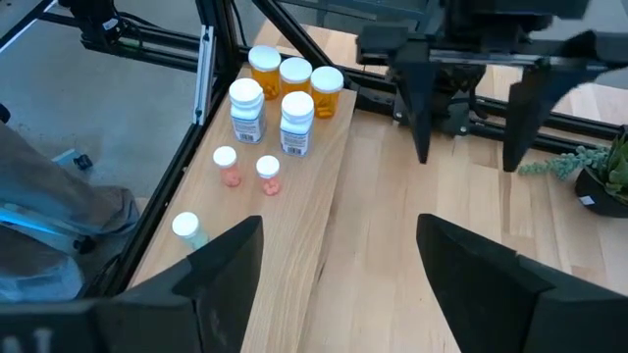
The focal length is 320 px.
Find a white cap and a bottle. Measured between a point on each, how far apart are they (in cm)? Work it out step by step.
White cap: pixel (295, 68), depth ≈ 44.1 cm
Bottle: pixel (247, 118), depth ≈ 40.3 cm
Difference across the image ≈ 9.7 cm
Depth difference = 44.1 − 40.3 = 3.8 cm
Total distance = √(difference across the image² + depth difference²) = √(9.7² + 3.8²) = 10.4 cm
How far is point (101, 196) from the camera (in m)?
1.153
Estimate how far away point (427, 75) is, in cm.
21.5
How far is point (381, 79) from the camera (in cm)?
56.0
